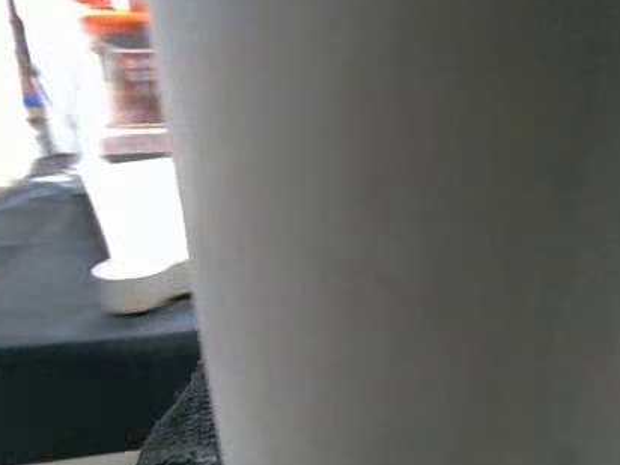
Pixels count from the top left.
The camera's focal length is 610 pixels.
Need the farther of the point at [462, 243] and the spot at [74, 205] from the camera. the spot at [74, 205]
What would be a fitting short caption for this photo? Large grey object blocking the view
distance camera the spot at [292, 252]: 5.3 centimetres
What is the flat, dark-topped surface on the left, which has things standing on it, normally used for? A surface like that is normally used to hold or support things.
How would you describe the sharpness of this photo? Blurry and soft
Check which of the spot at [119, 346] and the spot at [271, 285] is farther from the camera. the spot at [119, 346]
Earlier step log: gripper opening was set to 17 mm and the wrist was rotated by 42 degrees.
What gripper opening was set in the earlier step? The gripper opening was set to 17 mm.
